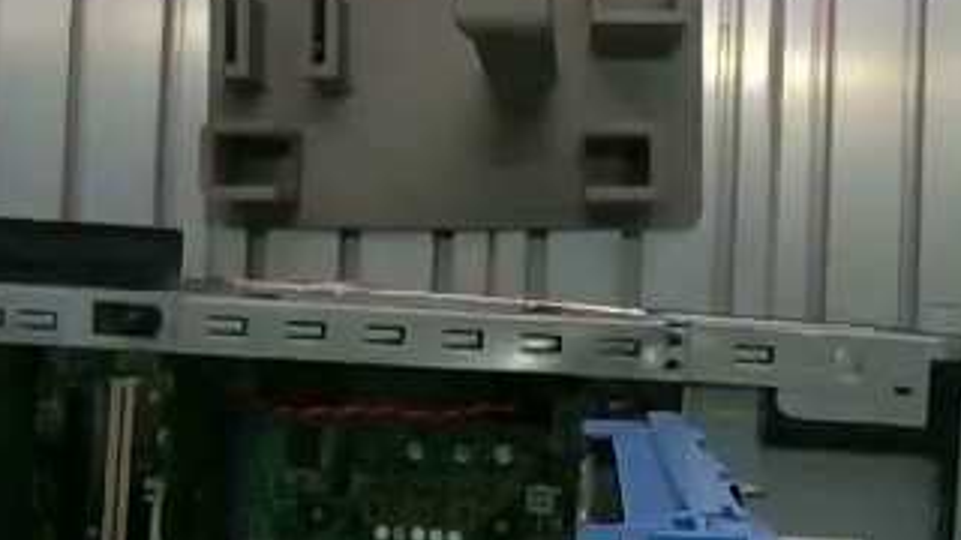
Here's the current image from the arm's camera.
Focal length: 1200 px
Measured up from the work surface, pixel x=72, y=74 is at 0 cm.
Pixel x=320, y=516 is 2 cm above the work surface.
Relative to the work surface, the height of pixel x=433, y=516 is 2 cm.
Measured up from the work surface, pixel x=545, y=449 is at 2 cm.
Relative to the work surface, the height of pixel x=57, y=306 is 18 cm.
